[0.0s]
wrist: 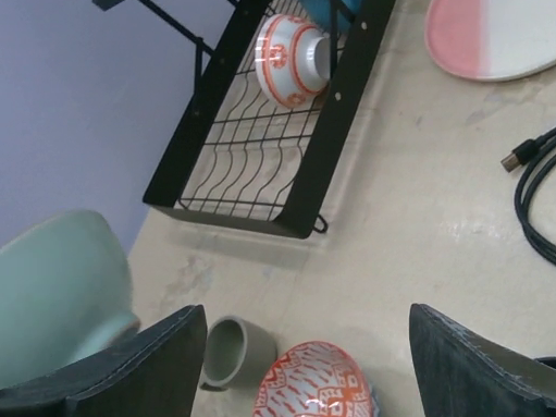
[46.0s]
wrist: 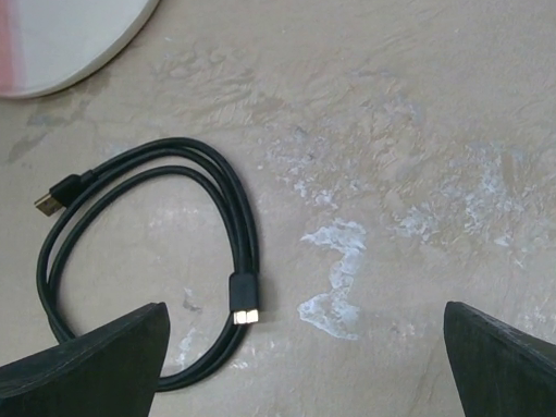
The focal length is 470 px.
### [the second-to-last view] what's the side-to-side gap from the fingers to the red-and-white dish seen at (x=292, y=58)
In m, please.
Left by 0.013 m.

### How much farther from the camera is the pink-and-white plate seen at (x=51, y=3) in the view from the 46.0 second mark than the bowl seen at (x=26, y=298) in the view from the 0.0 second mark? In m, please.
0.118 m.

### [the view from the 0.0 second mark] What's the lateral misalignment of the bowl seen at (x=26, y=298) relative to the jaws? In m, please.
Left by 0.135 m.

